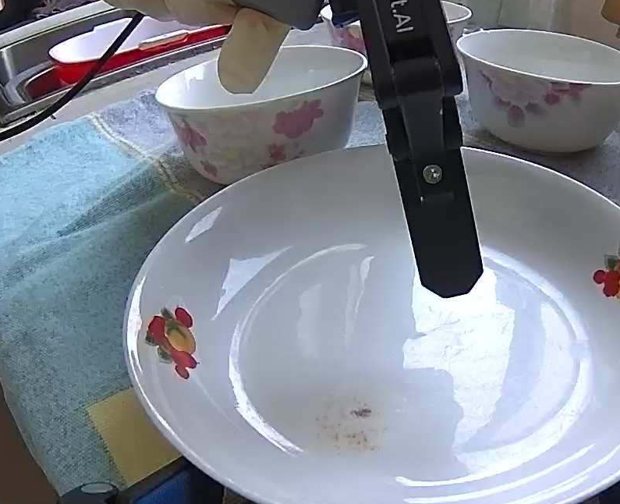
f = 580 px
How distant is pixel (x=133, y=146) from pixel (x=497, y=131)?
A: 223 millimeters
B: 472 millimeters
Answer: A
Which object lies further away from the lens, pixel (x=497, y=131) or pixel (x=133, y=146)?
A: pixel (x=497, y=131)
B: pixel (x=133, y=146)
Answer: B
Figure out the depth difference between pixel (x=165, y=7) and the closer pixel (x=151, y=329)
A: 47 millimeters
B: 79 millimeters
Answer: A
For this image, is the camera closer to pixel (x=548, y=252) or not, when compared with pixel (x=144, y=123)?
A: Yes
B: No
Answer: A
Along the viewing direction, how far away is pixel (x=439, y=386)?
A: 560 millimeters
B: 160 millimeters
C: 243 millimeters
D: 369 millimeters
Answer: B
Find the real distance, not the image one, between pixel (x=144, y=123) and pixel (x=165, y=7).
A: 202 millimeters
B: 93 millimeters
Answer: A
